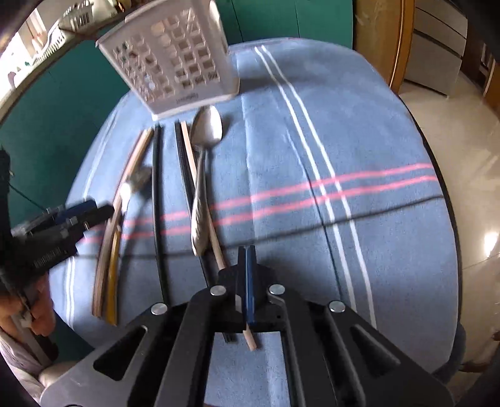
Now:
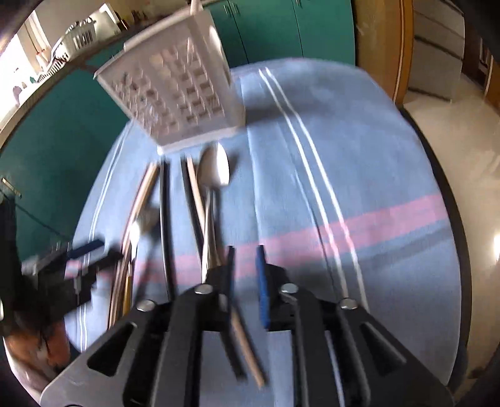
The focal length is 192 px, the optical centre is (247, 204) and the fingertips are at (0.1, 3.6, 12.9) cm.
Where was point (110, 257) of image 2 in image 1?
[101, 210]
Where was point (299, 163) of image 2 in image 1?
[291, 125]
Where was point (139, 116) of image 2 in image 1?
[136, 83]
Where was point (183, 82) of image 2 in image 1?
[182, 50]
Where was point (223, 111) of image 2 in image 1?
[219, 77]
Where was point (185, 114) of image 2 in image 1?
[182, 80]
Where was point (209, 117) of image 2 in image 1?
[205, 83]
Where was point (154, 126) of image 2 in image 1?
[150, 94]
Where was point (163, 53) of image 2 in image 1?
[165, 22]
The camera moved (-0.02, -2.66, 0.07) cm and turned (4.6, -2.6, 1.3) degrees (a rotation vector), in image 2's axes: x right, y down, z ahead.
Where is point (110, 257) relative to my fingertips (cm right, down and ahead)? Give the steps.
In image 1: (101, 210)
Lens distortion: too large to triangulate
Depth ~ 14.8 cm
Right of the camera ~ -13.5 cm
Down from the camera ~ 5.2 cm
Offset = (right, down, depth) - fingertips = (-13.5, 5.2, 14.8) - (0.1, 3.6, 12.9) = (-13.6, 1.6, 1.9) cm
Would the fingertips close on that exact spot? no
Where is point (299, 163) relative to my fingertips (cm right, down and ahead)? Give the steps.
In image 1: (291, 125)
Lens distortion: too large to triangulate
Depth ~ 18.5 cm
Right of the camera ~ 5.2 cm
Down from the camera ~ -4.1 cm
Offset = (right, down, depth) - fingertips = (5.2, -4.1, 18.5) - (0.1, 3.6, 12.9) = (5.1, -7.7, 5.6) cm
Would the fingertips close on that exact spot? no
